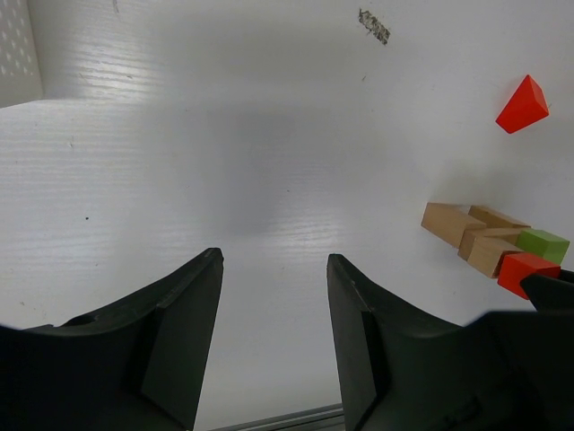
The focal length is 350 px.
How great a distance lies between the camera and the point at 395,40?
0.266 metres

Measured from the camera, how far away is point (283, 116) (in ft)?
0.861

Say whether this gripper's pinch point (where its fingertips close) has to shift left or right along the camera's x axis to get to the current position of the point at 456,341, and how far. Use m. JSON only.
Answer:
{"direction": "right", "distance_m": 0.026}

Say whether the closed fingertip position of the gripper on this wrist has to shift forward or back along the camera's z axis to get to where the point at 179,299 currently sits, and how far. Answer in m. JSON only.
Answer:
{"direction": "back", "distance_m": 0.054}

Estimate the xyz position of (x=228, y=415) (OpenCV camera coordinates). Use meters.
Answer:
(-0.061, 0.202, 0.360)

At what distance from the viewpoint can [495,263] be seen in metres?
0.265

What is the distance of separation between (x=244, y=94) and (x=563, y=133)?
32.8cm

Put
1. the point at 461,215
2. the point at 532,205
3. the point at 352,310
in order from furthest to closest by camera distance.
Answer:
the point at 532,205
the point at 461,215
the point at 352,310

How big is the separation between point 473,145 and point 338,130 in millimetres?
140

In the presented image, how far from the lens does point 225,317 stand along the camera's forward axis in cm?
31.4

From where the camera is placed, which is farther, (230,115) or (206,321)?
(230,115)

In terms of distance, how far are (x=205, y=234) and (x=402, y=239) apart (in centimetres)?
18.7

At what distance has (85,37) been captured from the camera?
8.21 inches

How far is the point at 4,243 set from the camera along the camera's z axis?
0.777 ft

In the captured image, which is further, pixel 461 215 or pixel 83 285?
pixel 461 215

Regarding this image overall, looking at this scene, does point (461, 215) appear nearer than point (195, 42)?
No

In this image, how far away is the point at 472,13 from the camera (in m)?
0.276

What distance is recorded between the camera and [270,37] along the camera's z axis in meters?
0.239

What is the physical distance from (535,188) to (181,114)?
0.363 m

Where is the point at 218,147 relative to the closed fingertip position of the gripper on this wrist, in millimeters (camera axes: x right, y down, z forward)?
(-44, -68, 107)

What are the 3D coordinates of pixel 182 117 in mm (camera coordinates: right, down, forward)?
(-72, -70, 241)

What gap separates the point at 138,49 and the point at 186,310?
18.8 centimetres

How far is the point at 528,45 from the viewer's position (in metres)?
0.303

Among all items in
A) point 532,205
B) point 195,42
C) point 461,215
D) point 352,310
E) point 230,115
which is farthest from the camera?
point 532,205

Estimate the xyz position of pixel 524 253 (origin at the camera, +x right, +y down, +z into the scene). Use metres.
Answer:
(0.180, 0.027, 0.265)

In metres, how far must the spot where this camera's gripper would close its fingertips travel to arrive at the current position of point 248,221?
0.139

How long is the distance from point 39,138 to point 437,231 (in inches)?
12.51
